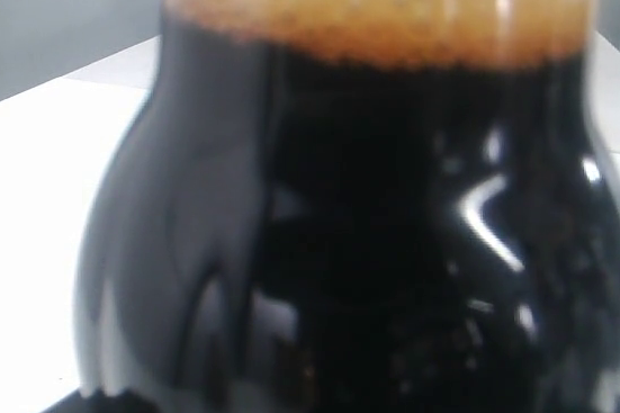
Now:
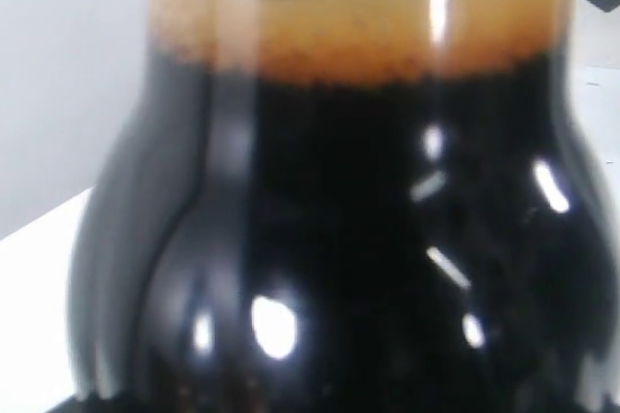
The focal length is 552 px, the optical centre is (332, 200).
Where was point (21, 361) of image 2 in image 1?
out of view
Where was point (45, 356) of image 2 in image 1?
out of view
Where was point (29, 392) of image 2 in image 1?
out of view
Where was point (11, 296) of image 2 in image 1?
out of view
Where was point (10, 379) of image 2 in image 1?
out of view
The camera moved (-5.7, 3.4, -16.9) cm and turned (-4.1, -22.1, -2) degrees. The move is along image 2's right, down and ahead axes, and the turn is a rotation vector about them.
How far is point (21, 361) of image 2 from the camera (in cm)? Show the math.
In image 1: out of view, so can't triangulate
Depth: about 35.6 cm
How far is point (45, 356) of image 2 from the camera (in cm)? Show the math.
In image 1: out of view, so can't triangulate
Depth: about 35.9 cm
